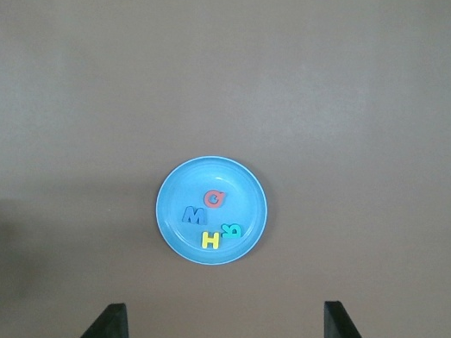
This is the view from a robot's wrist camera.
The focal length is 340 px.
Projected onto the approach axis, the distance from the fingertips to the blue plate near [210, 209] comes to 445 millimetres.
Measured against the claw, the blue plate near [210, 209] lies left.
